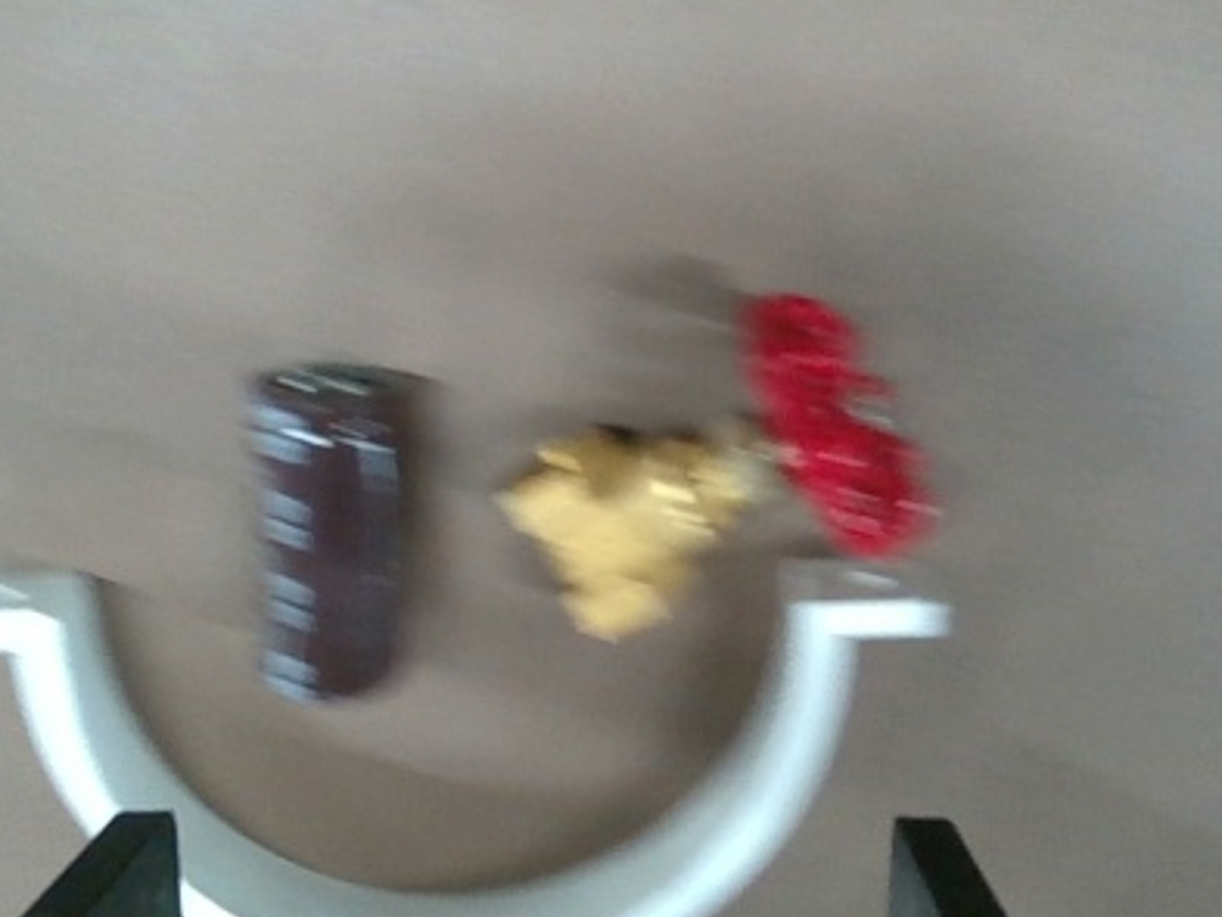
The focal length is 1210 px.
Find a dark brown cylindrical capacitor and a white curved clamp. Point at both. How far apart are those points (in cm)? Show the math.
Dark brown cylindrical capacitor: at (328, 427), depth ≈ 22.1 cm
White curved clamp: at (604, 912), depth ≈ 25.8 cm
Gap across the image ≈ 11.6 cm
Depth gap = 25.8 - 22.1 = 3.7 cm
Total distance = sqrt(gap across the image^2 + depth gap^2) = sqrt(11.6^2 + 3.7^2) = 12.2 cm
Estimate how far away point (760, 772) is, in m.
0.248
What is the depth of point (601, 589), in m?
0.232
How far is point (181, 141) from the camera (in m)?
0.231
